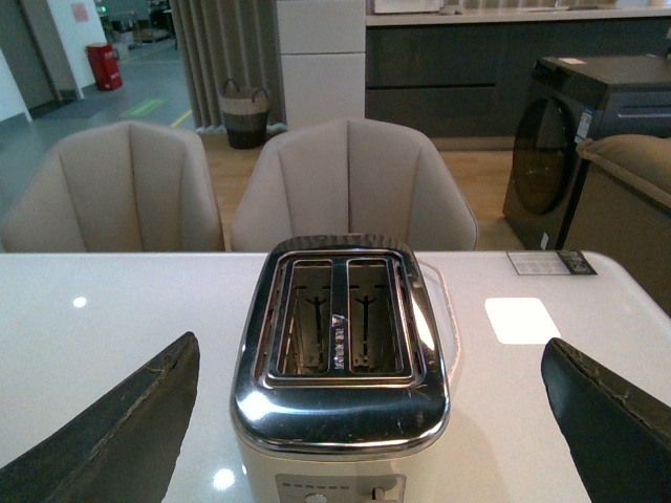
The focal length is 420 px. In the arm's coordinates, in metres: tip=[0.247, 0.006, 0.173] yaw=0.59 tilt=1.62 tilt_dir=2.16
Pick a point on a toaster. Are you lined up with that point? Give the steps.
Toaster: at (342, 399)
Where the gripper would land if lowered vertically: below the image
Offset right in the image: about -0.009 m
Offset up in the image: about 0.120 m
Image right, in the arm's axes = (cos(yaw), sin(yaw)) = (cos(0.59), sin(0.59)) = (0.831, 0.556)
Image up, in the arm's axes = (-sin(yaw), cos(yaw)) = (-0.556, 0.831)
Move = offset right * image right + offset up * image up = -0.009 * (0.831, 0.556) + 0.120 * (-0.556, 0.831) = (-0.074, 0.095) m
New position = tip + move = (0.247, 0.006) + (-0.074, 0.095) = (0.173, 0.101) m
Distance to move = sqrt((-0.074)^2 + 0.095^2) = 0.120 m
Lined up (within 0.02 m)? 0.120 >= 0.02, so no
